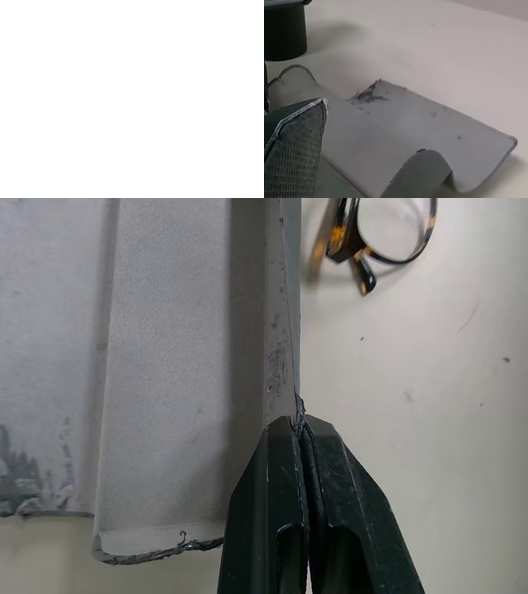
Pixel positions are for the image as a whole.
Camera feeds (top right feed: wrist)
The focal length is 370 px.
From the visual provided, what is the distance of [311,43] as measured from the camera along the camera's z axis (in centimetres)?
48.4

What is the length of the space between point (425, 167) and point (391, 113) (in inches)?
4.45

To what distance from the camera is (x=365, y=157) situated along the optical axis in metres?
0.202

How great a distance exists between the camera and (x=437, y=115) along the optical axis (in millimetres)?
287

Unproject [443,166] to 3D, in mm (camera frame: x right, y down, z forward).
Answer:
(26, 36, 202)

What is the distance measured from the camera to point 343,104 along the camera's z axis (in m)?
0.244

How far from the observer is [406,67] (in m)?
0.405

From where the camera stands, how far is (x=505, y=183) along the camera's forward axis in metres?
0.229

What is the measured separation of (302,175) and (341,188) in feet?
0.382

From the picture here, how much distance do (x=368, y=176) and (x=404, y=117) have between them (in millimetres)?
110

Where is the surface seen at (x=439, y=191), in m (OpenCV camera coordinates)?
(0.027, 0.056, 0.228)

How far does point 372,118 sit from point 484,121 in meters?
0.108

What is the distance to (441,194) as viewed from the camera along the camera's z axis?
225 mm

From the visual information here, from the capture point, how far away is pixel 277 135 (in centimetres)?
7.4

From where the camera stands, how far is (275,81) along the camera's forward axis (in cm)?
27.8

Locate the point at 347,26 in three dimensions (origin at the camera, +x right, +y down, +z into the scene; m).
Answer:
(-0.068, -0.105, 0.544)
